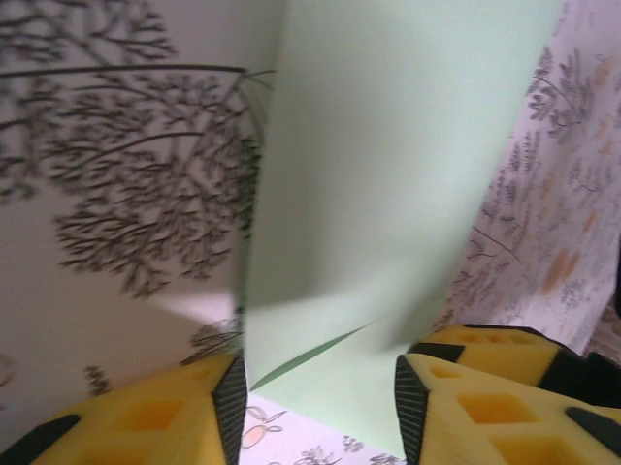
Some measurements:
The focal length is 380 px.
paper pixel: x=388, y=174
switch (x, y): not in view
